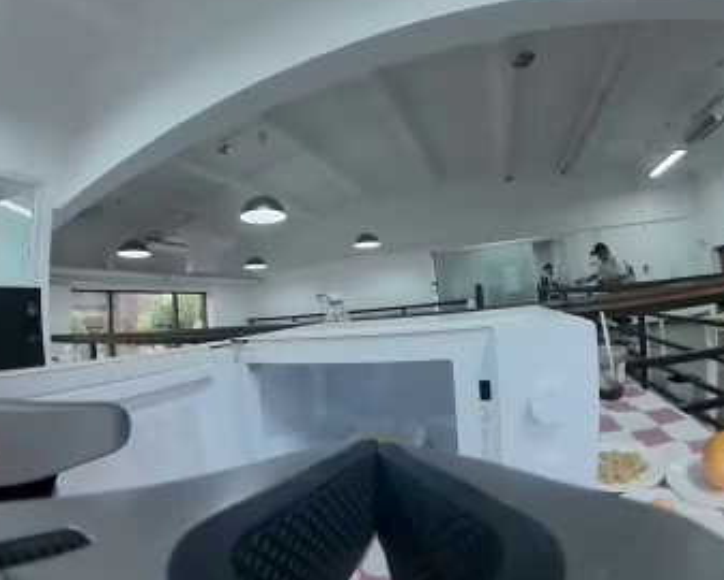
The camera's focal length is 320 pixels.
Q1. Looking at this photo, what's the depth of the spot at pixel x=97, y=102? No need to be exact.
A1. The estimated depth of the spot at pixel x=97, y=102 from the camera is 1.8m.

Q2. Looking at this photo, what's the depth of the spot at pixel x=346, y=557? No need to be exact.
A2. The estimated depth of the spot at pixel x=346, y=557 from the camera is 0.1m.

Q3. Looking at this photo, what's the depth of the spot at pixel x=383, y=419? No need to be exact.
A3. The estimated depth of the spot at pixel x=383, y=419 from the camera is 0.6m.

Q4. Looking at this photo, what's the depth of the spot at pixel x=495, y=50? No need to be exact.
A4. The estimated depth of the spot at pixel x=495, y=50 from the camera is 2.0m.

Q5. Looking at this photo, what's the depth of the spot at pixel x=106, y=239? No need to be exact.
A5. The estimated depth of the spot at pixel x=106, y=239 from the camera is 4.2m.

